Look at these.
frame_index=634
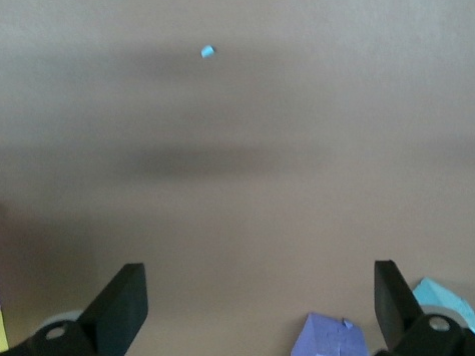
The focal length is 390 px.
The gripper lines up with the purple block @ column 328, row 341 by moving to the right.
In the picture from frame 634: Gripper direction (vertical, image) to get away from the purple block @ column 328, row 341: up.
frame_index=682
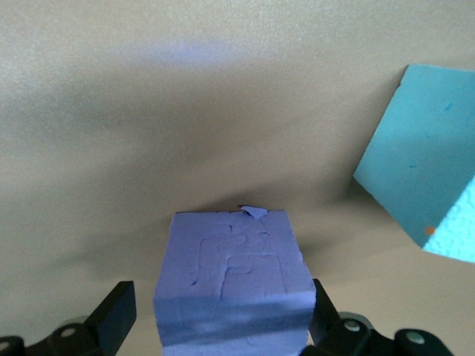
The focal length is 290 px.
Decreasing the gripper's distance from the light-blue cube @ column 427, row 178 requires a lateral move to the right.
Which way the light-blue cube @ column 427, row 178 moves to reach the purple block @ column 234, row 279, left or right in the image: left.
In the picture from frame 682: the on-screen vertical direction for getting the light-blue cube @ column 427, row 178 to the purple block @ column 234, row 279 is down
